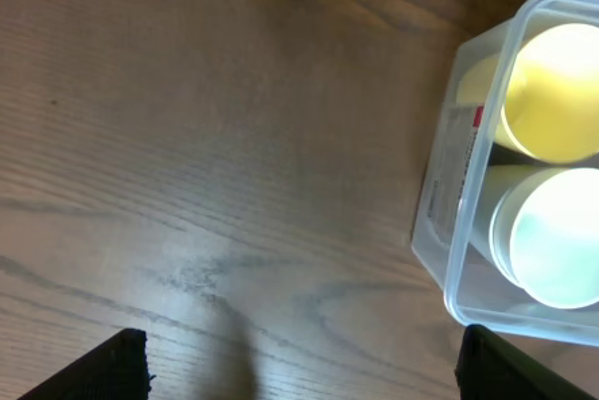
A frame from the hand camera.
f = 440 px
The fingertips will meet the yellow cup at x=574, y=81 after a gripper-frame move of 17.5 cm to the right, 1.7 cm up and 20.4 cm forward.
